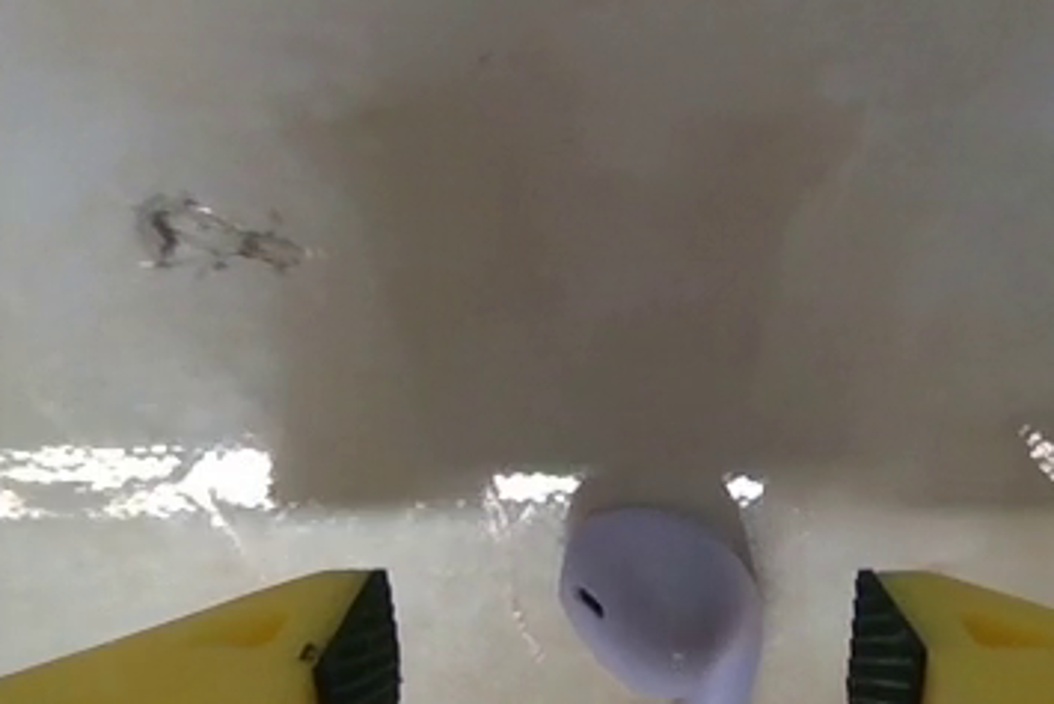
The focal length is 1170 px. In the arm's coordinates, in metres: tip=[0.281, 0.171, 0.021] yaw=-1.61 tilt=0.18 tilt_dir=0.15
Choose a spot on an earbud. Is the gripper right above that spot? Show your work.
Earbud: at (657, 592)
Spot straight below the gripper: (631, 573)
Error right in the image ≈ 0.002 m
Error up in the image ≈ -0.001 m
Image right, in the arm's axes = (cos(yaw), sin(yaw)) = (cos(-1.61), sin(-1.61)) = (-0.039, -0.999)
Image up, in the arm's axes = (-sin(yaw), cos(yaw)) = (0.999, -0.039)
Move = error right · image right + error up · image up = 0.002 · (-0.039, -0.999) + (-0.001) · (0.999, -0.039) = (-0.001, -0.002) m
Goal = tip + move = (0.281, 0.171) + (-0.001, -0.002) = (0.280, 0.169) m
Distance to move = √((-0.001)² + (-0.002)²) = 0.002 m
Lined up (within 0.02 m)? 0.002 < 0.02, so yes
